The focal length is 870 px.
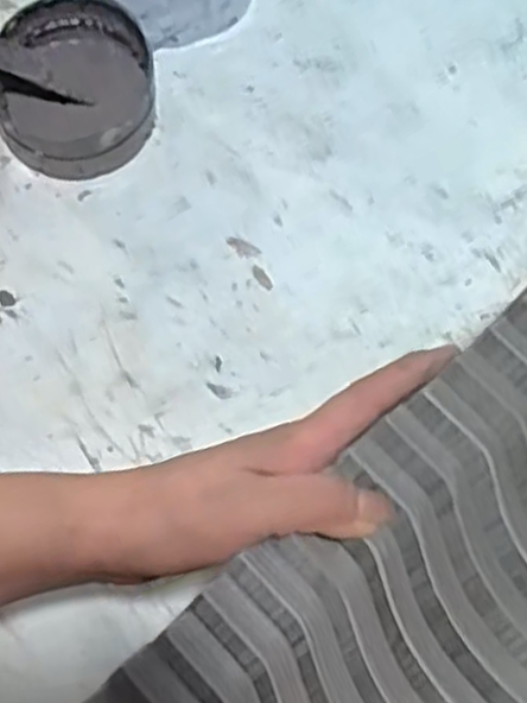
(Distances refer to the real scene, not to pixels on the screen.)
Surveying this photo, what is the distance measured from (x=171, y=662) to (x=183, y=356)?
0.205 metres

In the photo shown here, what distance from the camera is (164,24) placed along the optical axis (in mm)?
543

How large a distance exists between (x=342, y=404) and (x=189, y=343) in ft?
0.500

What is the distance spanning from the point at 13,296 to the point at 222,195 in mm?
132

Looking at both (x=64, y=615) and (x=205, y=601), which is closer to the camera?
(x=205, y=601)

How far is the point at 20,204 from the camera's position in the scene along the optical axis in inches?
19.89

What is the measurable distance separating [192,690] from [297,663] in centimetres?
3.9

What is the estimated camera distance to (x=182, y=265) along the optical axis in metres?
0.483

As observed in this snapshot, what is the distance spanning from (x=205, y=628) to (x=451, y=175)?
324 millimetres

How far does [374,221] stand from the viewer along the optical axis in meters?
0.513

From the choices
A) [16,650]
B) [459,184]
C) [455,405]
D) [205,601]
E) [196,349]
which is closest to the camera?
[205,601]

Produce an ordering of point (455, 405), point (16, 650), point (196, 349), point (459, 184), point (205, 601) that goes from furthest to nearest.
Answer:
1. point (459, 184)
2. point (196, 349)
3. point (16, 650)
4. point (455, 405)
5. point (205, 601)

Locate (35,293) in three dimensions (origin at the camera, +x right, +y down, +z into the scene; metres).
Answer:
(-0.128, -0.032, 0.480)

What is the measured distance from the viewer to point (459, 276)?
503 millimetres

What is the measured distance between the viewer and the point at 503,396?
34.5 centimetres

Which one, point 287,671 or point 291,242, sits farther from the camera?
point 291,242

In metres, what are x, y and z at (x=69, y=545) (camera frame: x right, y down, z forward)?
(-0.072, 0.072, 0.314)

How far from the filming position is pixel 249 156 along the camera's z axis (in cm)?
51.8

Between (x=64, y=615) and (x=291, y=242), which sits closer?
(x=64, y=615)

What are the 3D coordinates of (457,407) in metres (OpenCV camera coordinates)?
(0.073, 0.022, 0.338)

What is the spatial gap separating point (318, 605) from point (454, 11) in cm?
39.7

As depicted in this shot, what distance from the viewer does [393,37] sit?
0.551m

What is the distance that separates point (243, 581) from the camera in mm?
309
